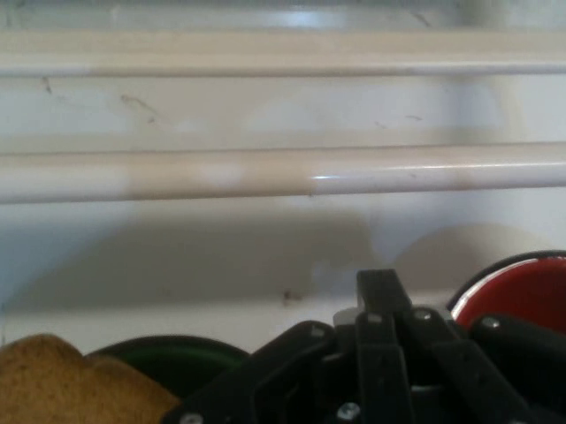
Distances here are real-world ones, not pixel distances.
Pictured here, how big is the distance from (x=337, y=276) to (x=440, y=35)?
0.161 m

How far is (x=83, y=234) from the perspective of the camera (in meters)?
0.323

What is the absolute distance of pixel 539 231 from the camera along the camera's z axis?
34.6 cm

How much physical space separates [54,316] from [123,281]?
0.041 meters

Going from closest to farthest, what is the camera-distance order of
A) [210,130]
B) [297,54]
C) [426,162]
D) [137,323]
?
[297,54] < [426,162] < [137,323] < [210,130]

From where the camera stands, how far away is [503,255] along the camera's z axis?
33.8cm

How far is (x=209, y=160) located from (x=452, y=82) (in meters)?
0.249

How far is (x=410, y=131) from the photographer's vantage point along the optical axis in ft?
1.230

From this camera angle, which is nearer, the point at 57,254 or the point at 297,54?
the point at 297,54

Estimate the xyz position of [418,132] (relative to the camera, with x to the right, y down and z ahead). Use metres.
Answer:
(0.094, -0.056, 0.375)

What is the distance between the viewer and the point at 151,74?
19.2 cm

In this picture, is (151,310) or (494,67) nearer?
(494,67)

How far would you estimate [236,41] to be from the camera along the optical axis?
20.0 cm

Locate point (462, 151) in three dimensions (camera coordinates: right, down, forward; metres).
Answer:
(0.073, -0.025, 0.221)

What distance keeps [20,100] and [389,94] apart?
255 millimetres

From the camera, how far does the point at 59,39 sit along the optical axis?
0.193 m

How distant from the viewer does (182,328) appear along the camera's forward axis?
1.002 feet

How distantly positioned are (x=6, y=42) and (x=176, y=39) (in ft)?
0.192

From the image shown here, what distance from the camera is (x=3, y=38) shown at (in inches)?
7.48

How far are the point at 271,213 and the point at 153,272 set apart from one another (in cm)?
8.0

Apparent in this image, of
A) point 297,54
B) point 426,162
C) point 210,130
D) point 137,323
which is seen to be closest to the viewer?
point 297,54

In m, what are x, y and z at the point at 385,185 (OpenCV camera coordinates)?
(0.042, -0.010, 0.219)

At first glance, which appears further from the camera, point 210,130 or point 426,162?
point 210,130
